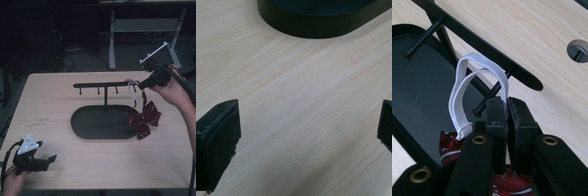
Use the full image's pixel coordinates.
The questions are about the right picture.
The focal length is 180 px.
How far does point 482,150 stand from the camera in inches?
2.54

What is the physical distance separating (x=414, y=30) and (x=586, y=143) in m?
0.37

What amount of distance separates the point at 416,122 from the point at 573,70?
0.29 meters

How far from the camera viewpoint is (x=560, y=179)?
51mm

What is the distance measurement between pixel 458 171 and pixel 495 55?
0.228ft

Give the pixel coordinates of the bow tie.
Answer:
(448,149)

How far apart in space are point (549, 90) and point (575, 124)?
72 mm

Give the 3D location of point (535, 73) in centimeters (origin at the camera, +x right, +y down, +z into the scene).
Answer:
(8.2, -4.5, 32.4)

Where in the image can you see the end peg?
(483, 104)

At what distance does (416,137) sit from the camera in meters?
0.29

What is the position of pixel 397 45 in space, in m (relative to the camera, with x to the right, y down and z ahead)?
(-0.178, -0.101, 0.336)

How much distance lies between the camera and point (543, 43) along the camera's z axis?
341 millimetres

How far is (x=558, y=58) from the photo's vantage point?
0.33 meters

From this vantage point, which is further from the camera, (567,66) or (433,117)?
(567,66)

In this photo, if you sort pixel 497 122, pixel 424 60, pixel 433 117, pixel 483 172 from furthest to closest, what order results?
pixel 424 60, pixel 433 117, pixel 497 122, pixel 483 172

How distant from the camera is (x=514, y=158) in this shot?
7.8 cm

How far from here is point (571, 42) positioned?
34.7cm

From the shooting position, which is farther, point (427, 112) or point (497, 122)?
point (427, 112)

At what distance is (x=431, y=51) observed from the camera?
331 millimetres
